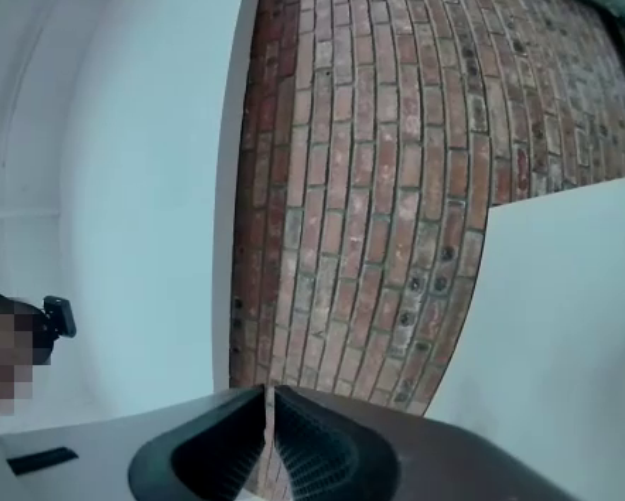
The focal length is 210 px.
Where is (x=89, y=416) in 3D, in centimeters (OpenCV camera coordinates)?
(-172.4, 133.4, 80.6)

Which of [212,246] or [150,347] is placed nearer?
[212,246]

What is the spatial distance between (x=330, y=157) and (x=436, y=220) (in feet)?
0.991

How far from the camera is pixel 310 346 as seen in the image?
61.0 centimetres

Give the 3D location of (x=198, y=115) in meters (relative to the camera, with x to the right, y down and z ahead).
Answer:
(-0.294, -0.389, 0.496)

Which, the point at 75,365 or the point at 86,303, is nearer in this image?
the point at 86,303

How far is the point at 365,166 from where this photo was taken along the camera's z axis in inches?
21.16

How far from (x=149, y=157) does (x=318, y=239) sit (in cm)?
62.0

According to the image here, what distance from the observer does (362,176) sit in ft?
1.776

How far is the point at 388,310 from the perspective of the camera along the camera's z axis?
0.547 meters

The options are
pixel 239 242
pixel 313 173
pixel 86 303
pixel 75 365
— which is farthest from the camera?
pixel 75 365

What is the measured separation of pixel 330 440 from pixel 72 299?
6.076ft

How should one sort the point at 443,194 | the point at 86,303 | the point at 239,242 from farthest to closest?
1. the point at 86,303
2. the point at 239,242
3. the point at 443,194

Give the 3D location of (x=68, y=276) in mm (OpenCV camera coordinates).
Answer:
(-1652, 131, 872)

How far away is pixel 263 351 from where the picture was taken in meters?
0.656

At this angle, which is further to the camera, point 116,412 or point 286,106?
point 116,412

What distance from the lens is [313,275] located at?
596mm

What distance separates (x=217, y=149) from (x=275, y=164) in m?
0.172

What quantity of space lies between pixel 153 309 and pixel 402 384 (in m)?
0.851

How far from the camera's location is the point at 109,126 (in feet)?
2.078

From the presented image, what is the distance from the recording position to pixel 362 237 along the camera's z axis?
553mm

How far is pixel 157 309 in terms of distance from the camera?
597 mm

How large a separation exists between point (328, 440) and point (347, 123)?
62.6 centimetres
